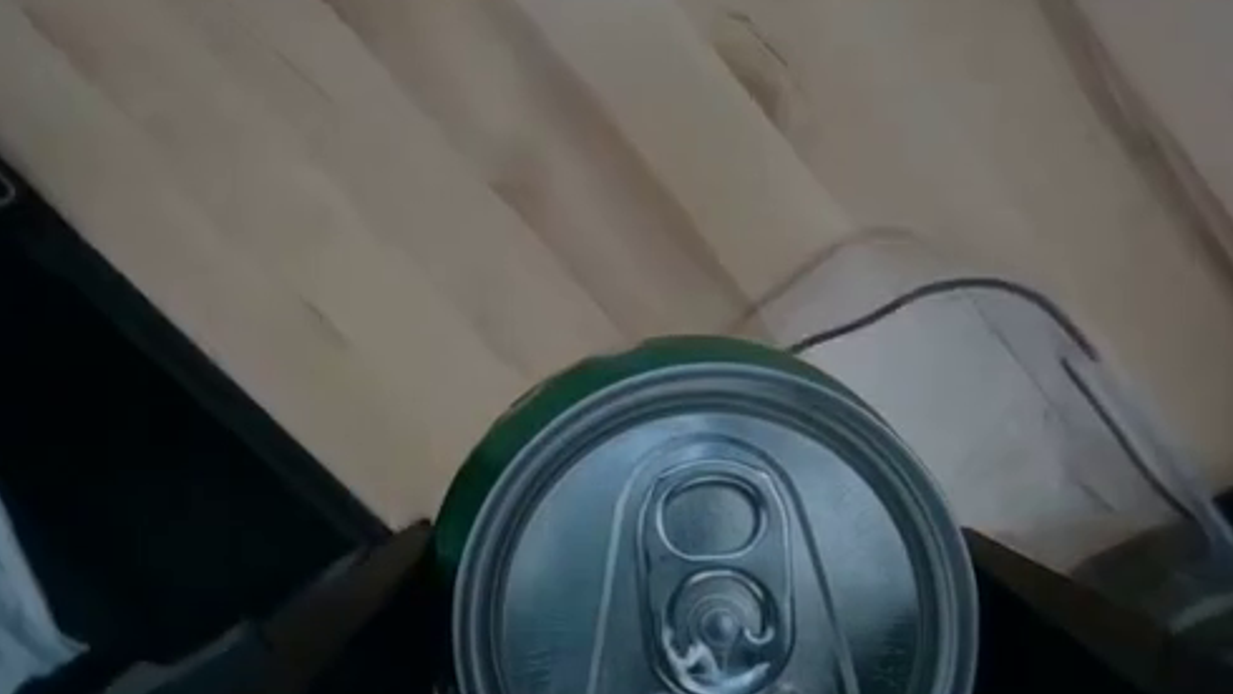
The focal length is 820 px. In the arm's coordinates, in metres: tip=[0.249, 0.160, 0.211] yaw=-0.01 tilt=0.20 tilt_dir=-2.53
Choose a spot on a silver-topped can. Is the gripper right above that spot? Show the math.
Silver-topped can: pixel (700, 549)
Spot straight below the gripper: (679, 558)
Gap right in the image ≈ 0.003 m
Gap up in the image ≈ 0.011 m
Image right, in the arm's axes = (cos(yaw), sin(yaw)) = (cos(-0.01), sin(-0.01)) = (1.000, -0.010)
Image up, in the arm's axes = (-sin(yaw), cos(yaw)) = (0.010, 1.000)
Move = gap right * image right + gap up * image up = 0.003 * (1.000, -0.010) + 0.011 * (0.010, 1.000) = (0.003, 0.011) m
Goal = tip + move = (0.249, 0.160) + (0.003, 0.011) = (0.252, 0.171) m
Length of the move = sqrt(0.003^2 + 0.011^2) = 0.011 m
Lined up (within 0.02 m)? 0.011 < 0.02, so yes
